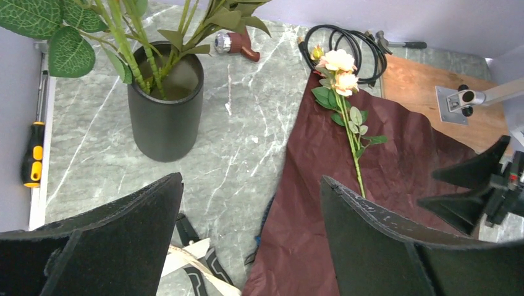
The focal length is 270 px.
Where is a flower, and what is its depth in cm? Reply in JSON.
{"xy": [346, 86], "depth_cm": 53.4}
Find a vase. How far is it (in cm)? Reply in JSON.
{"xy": [164, 118], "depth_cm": 27.8}
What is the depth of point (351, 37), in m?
0.640
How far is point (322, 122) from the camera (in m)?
0.562
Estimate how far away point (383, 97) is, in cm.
63.4
